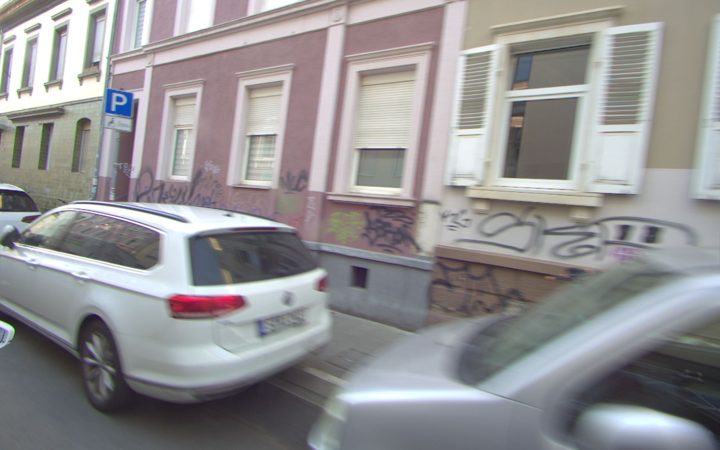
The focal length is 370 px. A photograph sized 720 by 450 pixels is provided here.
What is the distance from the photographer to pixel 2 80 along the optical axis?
52.4 feet

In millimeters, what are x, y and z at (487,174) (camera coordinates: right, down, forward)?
(1682, -776, 4955)

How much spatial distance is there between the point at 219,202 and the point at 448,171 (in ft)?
15.9

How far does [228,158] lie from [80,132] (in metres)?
7.49

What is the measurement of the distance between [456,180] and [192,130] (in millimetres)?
6599

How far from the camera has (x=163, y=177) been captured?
9.05 metres

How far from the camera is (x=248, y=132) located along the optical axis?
25.0ft

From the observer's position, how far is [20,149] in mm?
14638

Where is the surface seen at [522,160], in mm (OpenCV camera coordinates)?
(2984, -1329, 6854)

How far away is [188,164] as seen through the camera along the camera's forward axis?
8.85 m

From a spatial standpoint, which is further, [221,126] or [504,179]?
[221,126]

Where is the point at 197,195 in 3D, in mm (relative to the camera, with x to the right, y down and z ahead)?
(-3605, -846, 8131)

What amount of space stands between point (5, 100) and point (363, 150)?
17723mm

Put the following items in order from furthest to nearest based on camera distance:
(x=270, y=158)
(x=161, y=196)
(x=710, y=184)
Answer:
1. (x=161, y=196)
2. (x=270, y=158)
3. (x=710, y=184)

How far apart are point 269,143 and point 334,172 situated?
6.52 feet

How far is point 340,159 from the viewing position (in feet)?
20.5

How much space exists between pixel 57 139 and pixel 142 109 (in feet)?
17.5

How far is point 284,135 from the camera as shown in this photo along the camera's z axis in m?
6.87

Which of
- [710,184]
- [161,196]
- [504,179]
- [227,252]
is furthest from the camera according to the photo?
[161,196]

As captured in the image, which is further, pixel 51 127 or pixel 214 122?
pixel 51 127

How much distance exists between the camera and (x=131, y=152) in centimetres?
1099

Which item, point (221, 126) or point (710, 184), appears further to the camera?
point (221, 126)

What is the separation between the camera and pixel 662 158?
399cm
